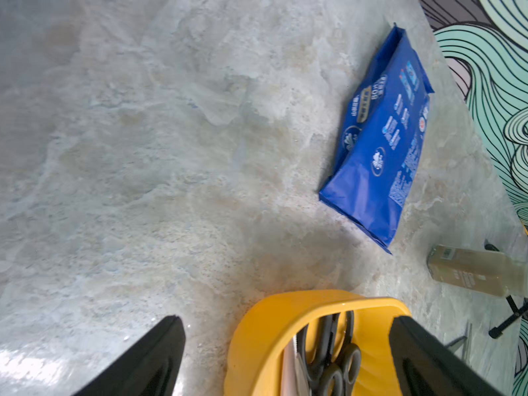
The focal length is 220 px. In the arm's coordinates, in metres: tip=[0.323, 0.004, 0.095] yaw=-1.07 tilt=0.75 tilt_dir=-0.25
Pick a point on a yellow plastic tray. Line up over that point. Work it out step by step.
Yellow plastic tray: at (276, 318)
Spot straight below the gripper: (224, 278)
Offset right in the image: about 0.020 m
Offset up in the image: about -0.016 m
Image right, in the arm's axes = (cos(yaw), sin(yaw)) = (cos(-1.07), sin(-1.07)) = (0.480, -0.877)
Image up, in the arm's axes = (-sin(yaw), cos(yaw)) = (0.877, 0.480)
Move = offset right * image right + offset up * image up = 0.020 * (0.480, -0.877) + (-0.016) * (0.877, 0.480) = (-0.004, -0.025) m
Goal = tip + move = (0.323, 0.004) + (-0.004, -0.025) = (0.319, -0.021) m
Distance to move = sqrt((-0.004)^2 + (-0.025)^2) = 0.025 m
Lined up before the move (within 0.02 m)? 0.025 >= 0.02, so no
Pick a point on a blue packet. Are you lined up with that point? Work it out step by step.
Blue packet: at (367, 188)
Spot straight below the gripper: (224, 278)
Offset right in the image: about 0.136 m
Offset up in the image: about 0.069 m
Image right, in the arm's axes = (cos(yaw), sin(yaw)) = (cos(-1.07), sin(-1.07)) = (0.480, -0.877)
Image up, in the arm's axes = (-sin(yaw), cos(yaw)) = (0.877, 0.480)
Move = offset right * image right + offset up * image up = 0.136 * (0.480, -0.877) + 0.069 * (0.877, 0.480) = (0.126, -0.086) m
Goal = tip + move = (0.323, 0.004) + (0.126, -0.086) = (0.449, -0.082) m
Distance to move = sqrt(0.126^2 + (-0.086)^2) = 0.153 m
Lined up (within 0.02 m)? 0.153 >= 0.02, so no
